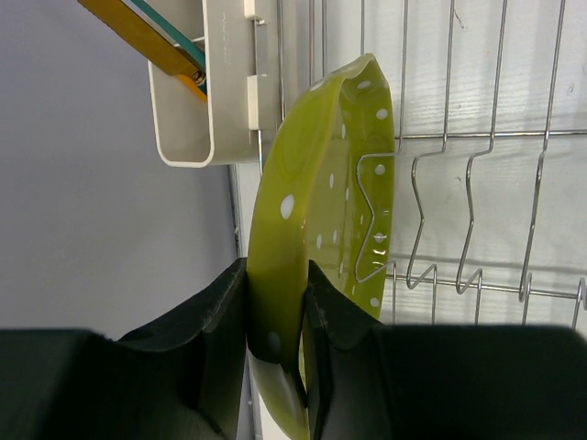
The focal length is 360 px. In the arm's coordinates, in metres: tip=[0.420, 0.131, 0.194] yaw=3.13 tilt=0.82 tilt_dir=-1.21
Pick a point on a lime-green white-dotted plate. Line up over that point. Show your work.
Lime-green white-dotted plate: at (325, 197)
Where the gripper would land: (356, 220)
Offset right in the image ≈ 0.008 m, after correcting for the viewing angle (in raw pixels, the point is left of the landing spot)
Offset up in the image ≈ 0.026 m
Image right, in the arm's axes = (cos(yaw), sin(yaw)) = (cos(3.13), sin(3.13)) = (-1.000, 0.012)
Image up, in the arm's axes = (-sin(yaw), cos(yaw)) = (-0.012, -1.000)
Move = offset right · image right + offset up · image up = 0.008 · (-1.000, 0.012) + 0.026 · (-0.012, -1.000) = (-0.008, -0.026) m
Goal = tip + move = (0.420, 0.131) + (-0.008, -0.026) = (0.412, 0.105) m
Length of the move = √((-0.008)² + (-0.026)²) = 0.027 m
Lined up before the move (within 0.02 m)? 0.027 ≥ 0.02, so no
